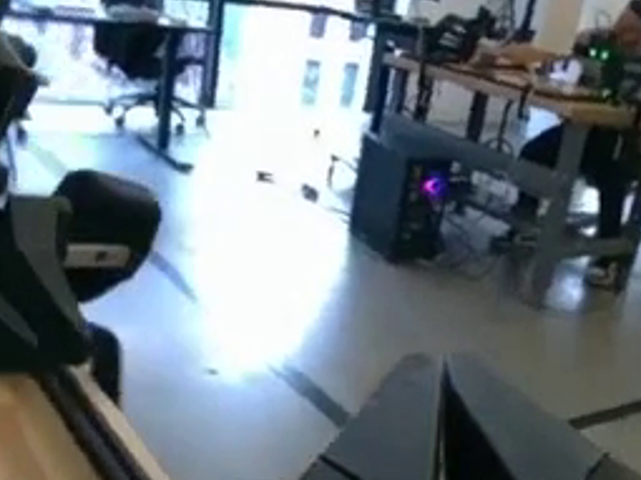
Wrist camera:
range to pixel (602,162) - 328.7 cm
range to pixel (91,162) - 409.5 cm
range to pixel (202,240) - 335.3 cm
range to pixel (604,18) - 339.5 cm
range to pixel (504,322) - 297.3 cm
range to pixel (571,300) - 330.8 cm
